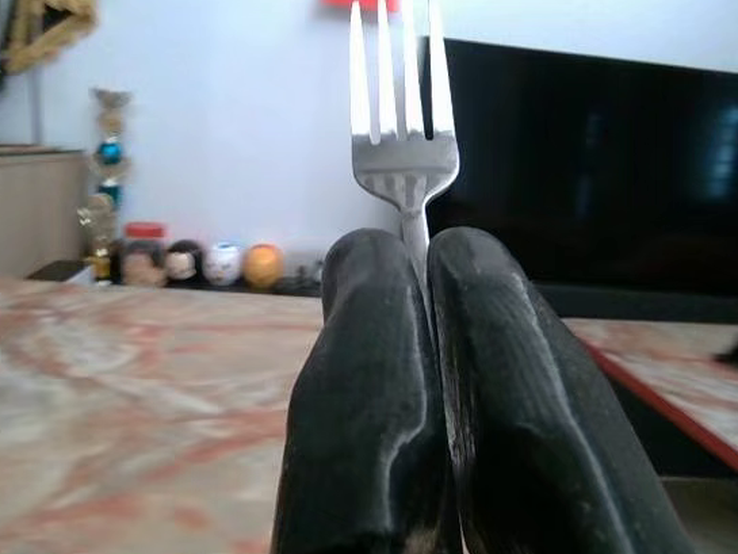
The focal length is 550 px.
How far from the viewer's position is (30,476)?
0.37 m

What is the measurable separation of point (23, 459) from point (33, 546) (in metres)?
0.10

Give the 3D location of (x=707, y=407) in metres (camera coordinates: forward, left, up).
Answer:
(0.610, -0.367, -0.141)

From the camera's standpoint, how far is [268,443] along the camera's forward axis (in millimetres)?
445

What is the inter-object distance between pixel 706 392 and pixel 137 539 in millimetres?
628

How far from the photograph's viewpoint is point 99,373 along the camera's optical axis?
20.77 inches

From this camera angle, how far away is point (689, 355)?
2.646 ft

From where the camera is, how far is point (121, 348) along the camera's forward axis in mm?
592

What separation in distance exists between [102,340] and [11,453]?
0.23m

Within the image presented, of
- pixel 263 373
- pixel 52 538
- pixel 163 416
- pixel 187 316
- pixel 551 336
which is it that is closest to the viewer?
pixel 551 336

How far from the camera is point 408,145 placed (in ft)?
0.41

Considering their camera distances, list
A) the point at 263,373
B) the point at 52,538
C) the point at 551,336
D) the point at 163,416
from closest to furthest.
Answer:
the point at 551,336, the point at 52,538, the point at 163,416, the point at 263,373

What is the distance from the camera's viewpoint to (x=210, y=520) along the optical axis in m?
0.35

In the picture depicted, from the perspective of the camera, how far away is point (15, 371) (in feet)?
1.68

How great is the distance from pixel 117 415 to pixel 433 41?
0.43m

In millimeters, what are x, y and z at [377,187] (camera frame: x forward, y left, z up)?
(122, -1, 20)

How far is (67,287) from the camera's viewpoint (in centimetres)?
82.5

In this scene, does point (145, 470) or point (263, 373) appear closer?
point (145, 470)

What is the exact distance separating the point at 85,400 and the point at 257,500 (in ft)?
0.68

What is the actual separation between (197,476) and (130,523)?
0.201ft

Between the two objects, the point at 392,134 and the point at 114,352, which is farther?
the point at 114,352

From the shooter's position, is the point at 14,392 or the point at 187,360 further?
the point at 187,360

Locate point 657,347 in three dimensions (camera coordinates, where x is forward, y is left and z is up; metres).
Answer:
(0.835, -0.429, -0.105)
